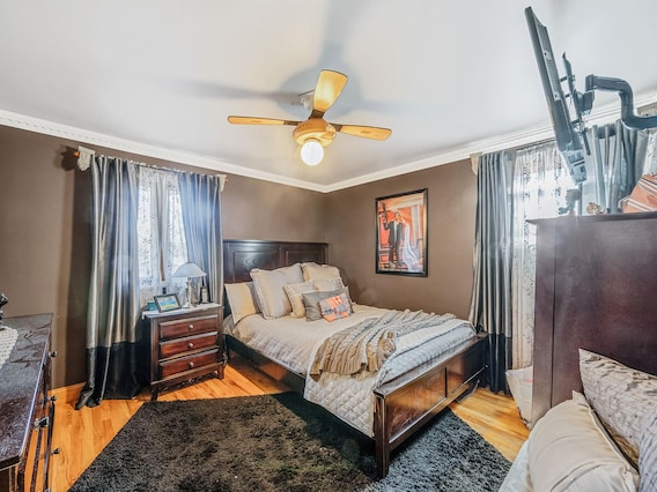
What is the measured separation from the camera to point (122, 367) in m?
2.63

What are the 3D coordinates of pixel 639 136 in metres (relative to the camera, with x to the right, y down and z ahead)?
(2.20, -0.78, 2.20)

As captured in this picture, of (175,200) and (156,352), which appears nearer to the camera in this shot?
(156,352)

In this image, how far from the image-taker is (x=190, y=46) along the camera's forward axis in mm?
1566

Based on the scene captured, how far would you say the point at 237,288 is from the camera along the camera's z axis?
3359 mm

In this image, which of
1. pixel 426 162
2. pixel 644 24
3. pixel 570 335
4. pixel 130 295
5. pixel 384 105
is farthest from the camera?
pixel 426 162

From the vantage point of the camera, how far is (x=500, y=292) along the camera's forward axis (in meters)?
2.89

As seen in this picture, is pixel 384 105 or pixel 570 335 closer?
pixel 570 335

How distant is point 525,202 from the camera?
280cm

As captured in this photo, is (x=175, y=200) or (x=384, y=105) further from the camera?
(x=175, y=200)

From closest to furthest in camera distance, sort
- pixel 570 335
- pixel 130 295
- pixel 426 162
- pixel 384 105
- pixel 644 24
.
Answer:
pixel 570 335 → pixel 644 24 → pixel 384 105 → pixel 130 295 → pixel 426 162

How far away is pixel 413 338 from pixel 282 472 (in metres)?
1.27

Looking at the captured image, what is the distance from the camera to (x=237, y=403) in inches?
99.9

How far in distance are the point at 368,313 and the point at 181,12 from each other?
2.93 m

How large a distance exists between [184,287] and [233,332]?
72 cm

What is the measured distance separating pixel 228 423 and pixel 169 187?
234cm

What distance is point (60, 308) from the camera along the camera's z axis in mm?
2488

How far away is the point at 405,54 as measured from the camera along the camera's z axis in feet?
5.50

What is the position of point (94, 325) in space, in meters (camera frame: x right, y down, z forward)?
(-2.06, 0.70, 2.49)

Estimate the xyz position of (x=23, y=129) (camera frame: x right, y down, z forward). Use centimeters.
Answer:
(-254, -97, 234)

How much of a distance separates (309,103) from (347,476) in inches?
93.6

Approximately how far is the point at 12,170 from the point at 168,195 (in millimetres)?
1166

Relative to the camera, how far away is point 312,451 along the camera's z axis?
6.43 ft
